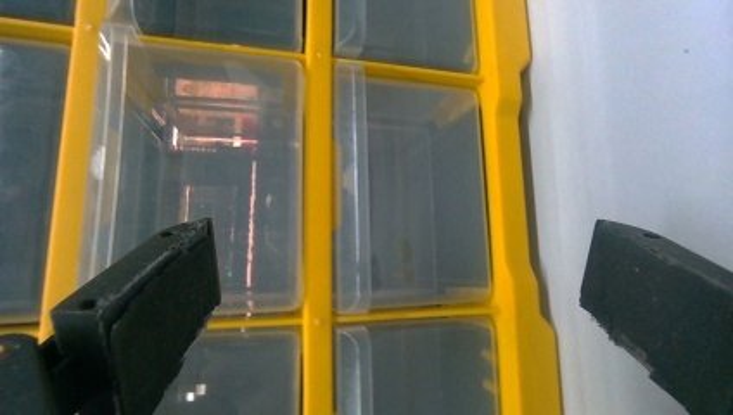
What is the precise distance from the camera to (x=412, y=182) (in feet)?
0.612

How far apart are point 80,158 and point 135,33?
5.7 cm

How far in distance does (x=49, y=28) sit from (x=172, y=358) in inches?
6.33

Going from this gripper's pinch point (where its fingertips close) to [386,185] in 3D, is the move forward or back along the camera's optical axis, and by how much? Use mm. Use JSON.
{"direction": "forward", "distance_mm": 69}

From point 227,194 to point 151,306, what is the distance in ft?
0.337

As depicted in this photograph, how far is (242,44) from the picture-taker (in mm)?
173

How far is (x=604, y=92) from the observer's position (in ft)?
0.517

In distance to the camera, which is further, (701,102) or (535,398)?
(535,398)

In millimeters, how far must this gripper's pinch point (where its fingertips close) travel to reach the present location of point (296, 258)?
65

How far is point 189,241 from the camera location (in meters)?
0.077

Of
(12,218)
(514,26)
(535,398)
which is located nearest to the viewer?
(12,218)

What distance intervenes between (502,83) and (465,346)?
0.438 feet

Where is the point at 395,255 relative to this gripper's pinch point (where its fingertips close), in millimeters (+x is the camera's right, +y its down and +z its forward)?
(4, 15, 64)

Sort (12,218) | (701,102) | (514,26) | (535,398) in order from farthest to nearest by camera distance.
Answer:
(514,26)
(535,398)
(12,218)
(701,102)

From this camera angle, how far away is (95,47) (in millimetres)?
153

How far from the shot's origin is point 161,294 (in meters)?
0.067

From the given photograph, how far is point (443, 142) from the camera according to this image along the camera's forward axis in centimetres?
19.5

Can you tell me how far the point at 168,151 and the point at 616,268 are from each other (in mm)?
163

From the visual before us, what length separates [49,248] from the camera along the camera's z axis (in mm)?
141

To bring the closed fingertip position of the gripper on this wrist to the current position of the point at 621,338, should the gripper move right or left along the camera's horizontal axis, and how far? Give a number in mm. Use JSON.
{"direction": "right", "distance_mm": 45}

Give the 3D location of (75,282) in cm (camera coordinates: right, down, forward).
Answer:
(-10.9, 2.8, 13.9)

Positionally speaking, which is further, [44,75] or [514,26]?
[514,26]

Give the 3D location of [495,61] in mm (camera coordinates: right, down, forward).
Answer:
(67, -76, 194)

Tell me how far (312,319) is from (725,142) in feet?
0.514

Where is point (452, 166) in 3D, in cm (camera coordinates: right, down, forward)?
(4.4, -2.1, 19.4)

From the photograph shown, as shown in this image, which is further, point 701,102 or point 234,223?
point 234,223

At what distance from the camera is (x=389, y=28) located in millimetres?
193
